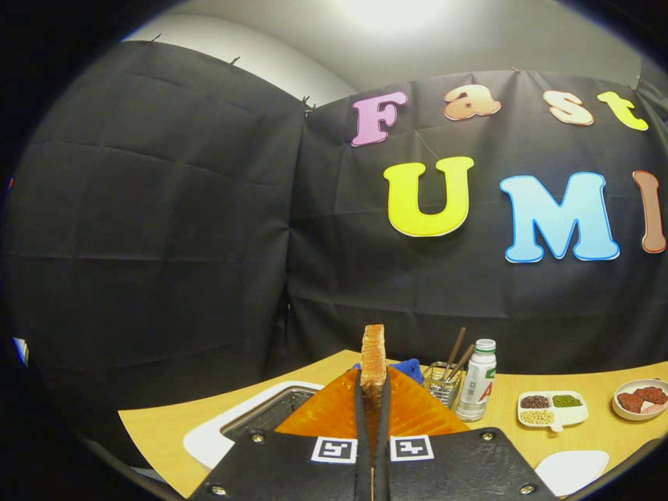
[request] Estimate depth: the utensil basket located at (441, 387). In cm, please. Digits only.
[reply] 39.5
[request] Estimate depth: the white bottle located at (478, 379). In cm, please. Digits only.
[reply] 33.3
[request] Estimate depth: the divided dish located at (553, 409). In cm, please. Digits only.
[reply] 26.0
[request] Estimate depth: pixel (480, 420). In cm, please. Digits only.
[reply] 32.8
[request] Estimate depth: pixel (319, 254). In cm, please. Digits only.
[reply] 105.5
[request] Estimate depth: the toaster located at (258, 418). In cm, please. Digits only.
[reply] 22.2
